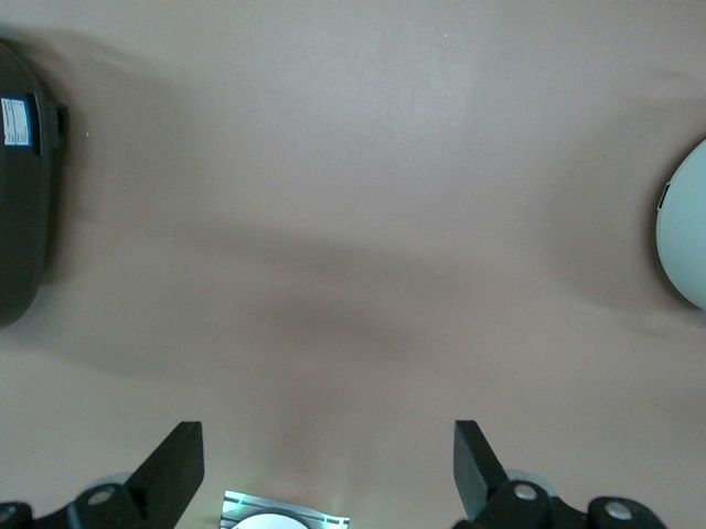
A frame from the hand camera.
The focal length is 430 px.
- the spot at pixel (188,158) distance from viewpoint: 20.4 in.
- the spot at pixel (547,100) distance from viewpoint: 19.3 in.
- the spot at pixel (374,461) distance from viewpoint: 24.4 in.
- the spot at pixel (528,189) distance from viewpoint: 20.4 in.
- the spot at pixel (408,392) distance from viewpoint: 23.3 in.
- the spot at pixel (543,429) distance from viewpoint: 23.6 in.
